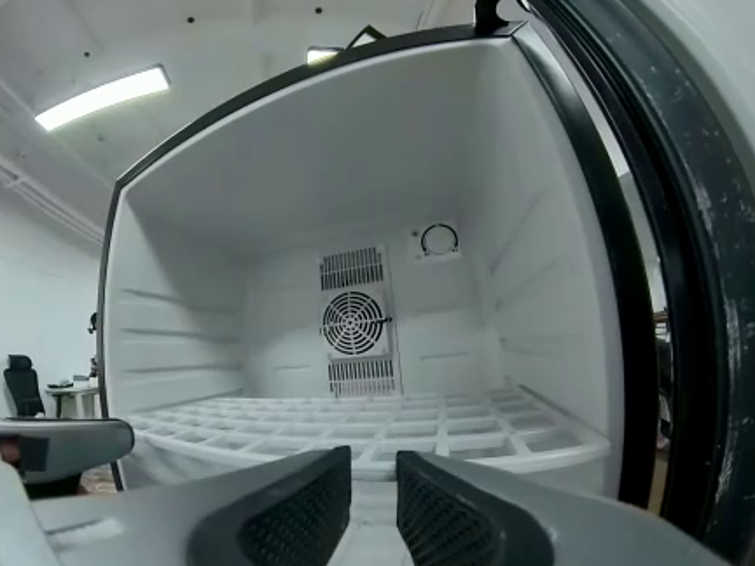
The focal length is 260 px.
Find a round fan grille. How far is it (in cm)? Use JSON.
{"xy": [352, 318], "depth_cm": 33.9}
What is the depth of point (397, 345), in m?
0.323
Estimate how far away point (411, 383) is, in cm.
31.7
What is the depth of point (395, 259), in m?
0.329
